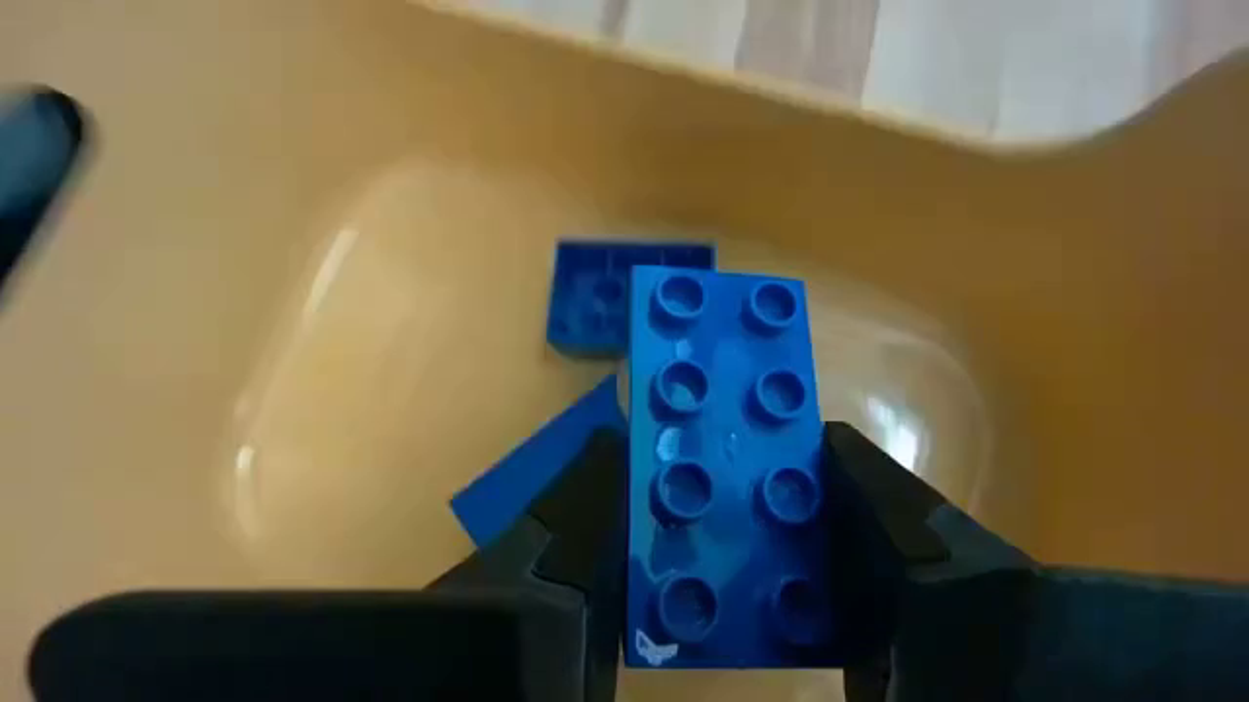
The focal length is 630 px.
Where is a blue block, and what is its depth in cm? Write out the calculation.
Position in the image: (730, 607)
Opposite edges: (631, 468), (816, 468)
Size in pixels = 816 − 631 = 185 px
Real size ≈ 2.7 cm
Depth = focal length × real size ÷ size in pixels = 630 × 2.7 ÷ 185 = 9.2 cm
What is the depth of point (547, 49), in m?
0.166
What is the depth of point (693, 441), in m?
0.097
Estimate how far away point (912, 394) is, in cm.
19.1
